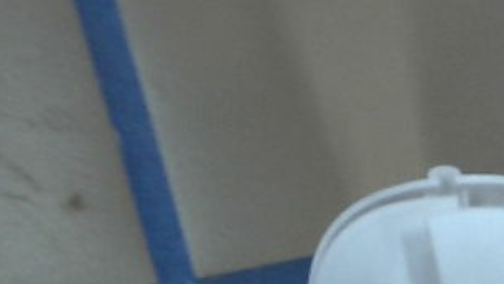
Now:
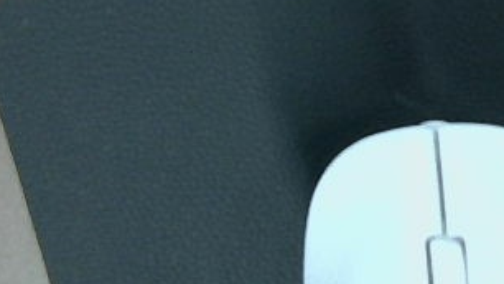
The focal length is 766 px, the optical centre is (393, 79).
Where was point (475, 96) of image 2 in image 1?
out of view
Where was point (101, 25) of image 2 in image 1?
out of view
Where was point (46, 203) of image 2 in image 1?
out of view
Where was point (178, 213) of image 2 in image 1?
out of view
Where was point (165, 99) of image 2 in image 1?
out of view
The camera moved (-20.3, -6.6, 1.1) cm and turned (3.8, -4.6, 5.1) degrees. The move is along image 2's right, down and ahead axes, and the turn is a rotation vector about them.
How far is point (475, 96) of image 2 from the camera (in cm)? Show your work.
In image 1: out of view, so can't triangulate
Estimated depth: about 16.5 cm
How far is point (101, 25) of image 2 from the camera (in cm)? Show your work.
In image 1: out of view, so can't triangulate
Estimated depth: about 16.2 cm
